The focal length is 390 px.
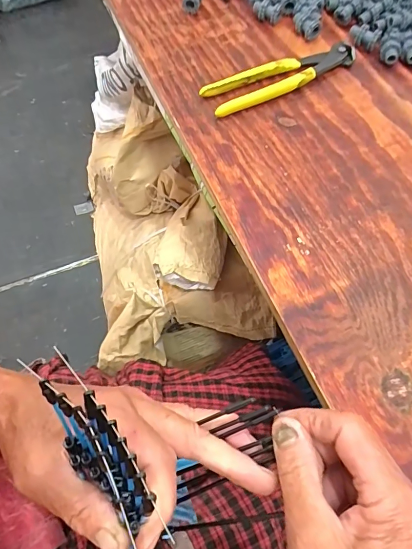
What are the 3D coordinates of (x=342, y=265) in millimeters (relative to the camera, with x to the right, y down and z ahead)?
(127, -8, 357)

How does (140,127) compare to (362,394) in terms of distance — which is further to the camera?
(140,127)

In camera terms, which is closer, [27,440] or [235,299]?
[27,440]

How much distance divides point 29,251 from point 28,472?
1.201 metres

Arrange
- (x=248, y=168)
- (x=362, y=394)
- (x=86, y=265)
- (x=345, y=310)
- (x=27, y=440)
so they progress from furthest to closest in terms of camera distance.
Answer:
(x=86, y=265)
(x=248, y=168)
(x=345, y=310)
(x=362, y=394)
(x=27, y=440)

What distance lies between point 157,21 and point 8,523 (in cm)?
61.8

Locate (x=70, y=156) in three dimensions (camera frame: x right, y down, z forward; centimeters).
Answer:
(-49.9, -43.3, 141.6)

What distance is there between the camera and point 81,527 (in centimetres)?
20.2

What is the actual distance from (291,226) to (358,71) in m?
0.271

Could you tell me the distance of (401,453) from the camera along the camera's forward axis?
0.283 metres

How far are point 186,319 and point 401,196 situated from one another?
1.543ft

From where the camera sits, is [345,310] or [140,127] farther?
[140,127]

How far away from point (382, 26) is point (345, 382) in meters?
0.490

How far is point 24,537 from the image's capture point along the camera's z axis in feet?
1.091

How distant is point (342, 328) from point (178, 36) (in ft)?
1.462

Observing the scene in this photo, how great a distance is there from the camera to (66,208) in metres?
1.344

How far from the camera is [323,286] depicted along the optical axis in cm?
34.7

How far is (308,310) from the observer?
33.4 cm

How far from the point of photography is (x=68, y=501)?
0.666 ft

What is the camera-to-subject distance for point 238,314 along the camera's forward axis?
71.3cm

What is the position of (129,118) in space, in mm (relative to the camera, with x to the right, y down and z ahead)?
(-148, -304, 749)

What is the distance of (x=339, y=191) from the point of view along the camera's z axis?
0.400m

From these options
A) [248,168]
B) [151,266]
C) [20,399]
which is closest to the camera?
[20,399]
